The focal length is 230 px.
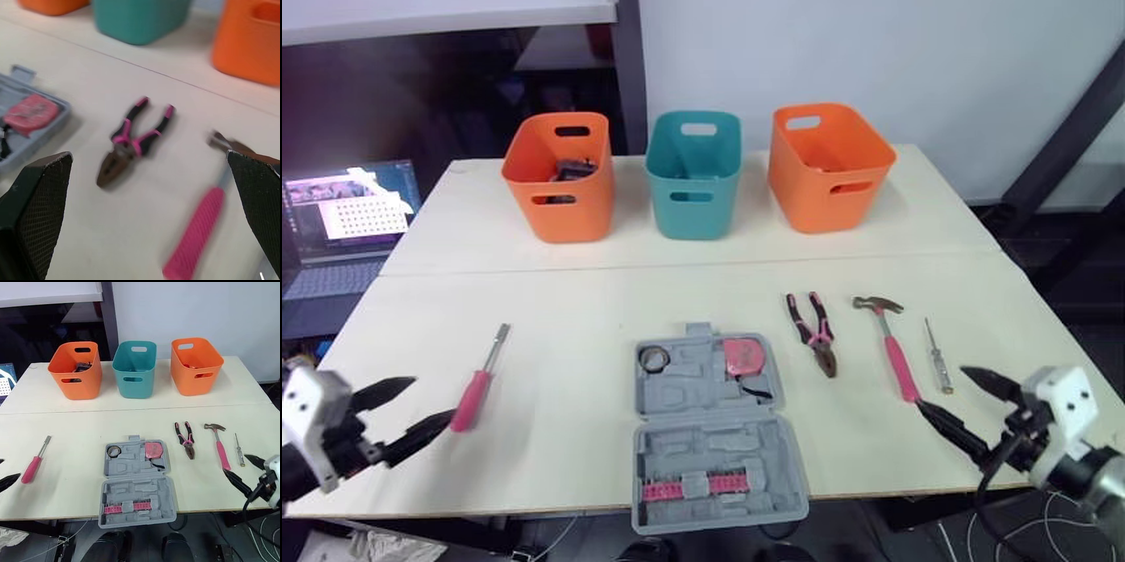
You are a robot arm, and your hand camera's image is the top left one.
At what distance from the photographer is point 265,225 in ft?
0.246

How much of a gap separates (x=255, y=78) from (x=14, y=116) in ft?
1.284

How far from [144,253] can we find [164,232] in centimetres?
2.6

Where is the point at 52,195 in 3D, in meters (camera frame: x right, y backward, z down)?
(-0.029, -0.075, 0.019)

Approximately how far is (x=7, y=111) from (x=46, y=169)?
0.254 metres

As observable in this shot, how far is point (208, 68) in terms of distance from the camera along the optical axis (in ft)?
1.456

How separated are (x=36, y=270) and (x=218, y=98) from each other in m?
0.363

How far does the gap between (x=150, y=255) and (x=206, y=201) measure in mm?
72

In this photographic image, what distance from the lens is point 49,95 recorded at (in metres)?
0.303

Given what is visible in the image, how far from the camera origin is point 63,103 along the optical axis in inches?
11.63

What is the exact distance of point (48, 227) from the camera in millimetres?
71

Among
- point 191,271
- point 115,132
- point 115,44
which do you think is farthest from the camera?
point 115,44

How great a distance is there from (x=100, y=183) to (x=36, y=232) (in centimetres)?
16.8

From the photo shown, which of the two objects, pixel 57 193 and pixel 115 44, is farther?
pixel 115 44

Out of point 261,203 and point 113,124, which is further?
point 113,124

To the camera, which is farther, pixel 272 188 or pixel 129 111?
pixel 129 111

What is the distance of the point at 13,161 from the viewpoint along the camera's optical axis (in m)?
0.230

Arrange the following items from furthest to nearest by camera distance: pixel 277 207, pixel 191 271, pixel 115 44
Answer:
pixel 115 44, pixel 191 271, pixel 277 207

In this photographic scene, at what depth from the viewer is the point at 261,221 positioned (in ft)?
0.254

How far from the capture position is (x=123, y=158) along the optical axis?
0.820 feet

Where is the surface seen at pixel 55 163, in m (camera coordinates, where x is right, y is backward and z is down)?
(-0.030, -0.080, 0.008)

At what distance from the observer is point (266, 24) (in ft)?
1.136

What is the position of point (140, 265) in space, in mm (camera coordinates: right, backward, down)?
(1, -188, 103)
